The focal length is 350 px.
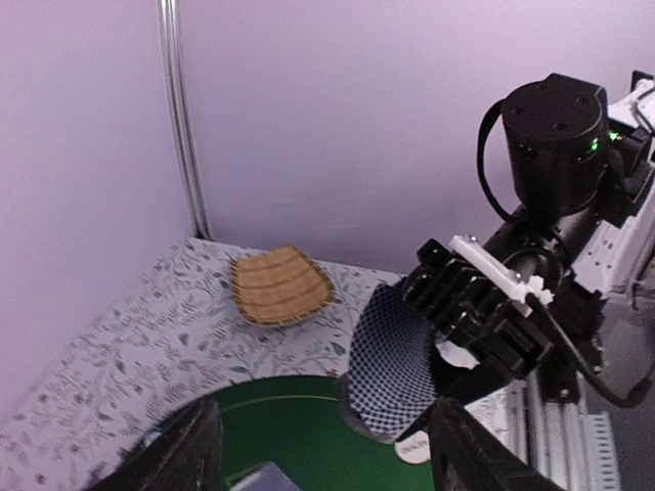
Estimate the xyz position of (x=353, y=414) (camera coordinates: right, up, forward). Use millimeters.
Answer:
(14, -83, 153)

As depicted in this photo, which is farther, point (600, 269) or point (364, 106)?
point (364, 106)

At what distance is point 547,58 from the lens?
44.1cm

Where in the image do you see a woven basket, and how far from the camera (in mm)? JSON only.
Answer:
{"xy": [277, 286], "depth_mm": 624}

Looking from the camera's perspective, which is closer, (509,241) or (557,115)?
(557,115)

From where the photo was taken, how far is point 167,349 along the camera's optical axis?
0.504 m

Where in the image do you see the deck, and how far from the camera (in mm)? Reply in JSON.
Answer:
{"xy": [394, 363], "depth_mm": 172}

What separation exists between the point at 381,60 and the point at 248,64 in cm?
25.4

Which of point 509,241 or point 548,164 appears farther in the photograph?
point 509,241

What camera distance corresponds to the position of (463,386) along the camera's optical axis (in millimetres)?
169

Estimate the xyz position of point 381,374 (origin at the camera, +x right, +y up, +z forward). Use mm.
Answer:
(28, -66, 162)

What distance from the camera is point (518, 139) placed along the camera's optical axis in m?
0.154

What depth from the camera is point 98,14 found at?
42.3 centimetres

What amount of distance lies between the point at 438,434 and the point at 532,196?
148 millimetres

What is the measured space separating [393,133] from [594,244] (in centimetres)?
38.1

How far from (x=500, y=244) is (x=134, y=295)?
0.647 meters

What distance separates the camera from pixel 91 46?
43.5 cm

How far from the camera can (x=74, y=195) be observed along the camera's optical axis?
47.7 centimetres

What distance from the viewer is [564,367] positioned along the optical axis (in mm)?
431
